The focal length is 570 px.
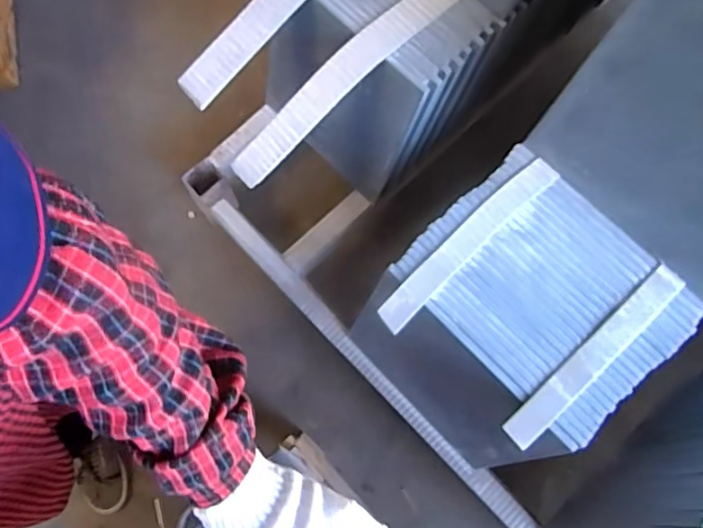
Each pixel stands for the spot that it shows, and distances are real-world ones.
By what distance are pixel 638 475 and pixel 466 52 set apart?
0.680m

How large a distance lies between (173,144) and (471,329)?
841 mm

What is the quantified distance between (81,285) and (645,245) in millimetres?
711

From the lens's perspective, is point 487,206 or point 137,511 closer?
point 487,206

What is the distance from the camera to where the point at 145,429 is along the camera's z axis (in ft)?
1.036

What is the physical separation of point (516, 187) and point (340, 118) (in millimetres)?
319

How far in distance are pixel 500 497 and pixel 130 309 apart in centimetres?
84.4

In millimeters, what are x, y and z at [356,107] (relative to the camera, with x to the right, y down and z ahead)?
(4, -242, 903)

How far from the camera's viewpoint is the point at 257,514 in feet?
1.358

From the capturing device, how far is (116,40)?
1375 millimetres

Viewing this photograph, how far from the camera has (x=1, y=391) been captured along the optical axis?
43.7cm

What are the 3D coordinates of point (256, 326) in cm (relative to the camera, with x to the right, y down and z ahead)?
(-20.6, 13.4, 120.4)

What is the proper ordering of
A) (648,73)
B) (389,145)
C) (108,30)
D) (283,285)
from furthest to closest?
(108,30)
(283,285)
(389,145)
(648,73)

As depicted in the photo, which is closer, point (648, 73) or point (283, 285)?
point (648, 73)

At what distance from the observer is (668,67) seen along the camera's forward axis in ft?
1.924

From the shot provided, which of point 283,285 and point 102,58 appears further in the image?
point 102,58

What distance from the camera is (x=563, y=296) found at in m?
0.738

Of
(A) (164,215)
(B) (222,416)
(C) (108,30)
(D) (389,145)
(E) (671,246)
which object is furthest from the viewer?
(C) (108,30)

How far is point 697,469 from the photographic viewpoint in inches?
30.67

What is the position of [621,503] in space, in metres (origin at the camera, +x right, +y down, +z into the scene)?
(0.397, 0.356, 0.878)

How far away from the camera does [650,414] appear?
3.476 feet

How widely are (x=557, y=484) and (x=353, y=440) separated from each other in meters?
0.378

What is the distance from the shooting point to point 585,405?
702 mm
